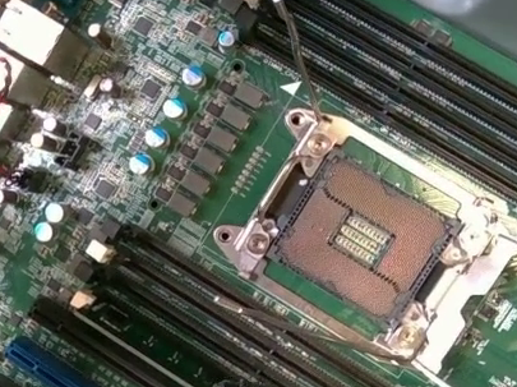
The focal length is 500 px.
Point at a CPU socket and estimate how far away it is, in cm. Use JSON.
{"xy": [367, 245], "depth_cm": 20.3}
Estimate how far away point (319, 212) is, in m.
0.20
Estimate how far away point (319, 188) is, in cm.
20.3
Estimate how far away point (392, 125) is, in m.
0.20
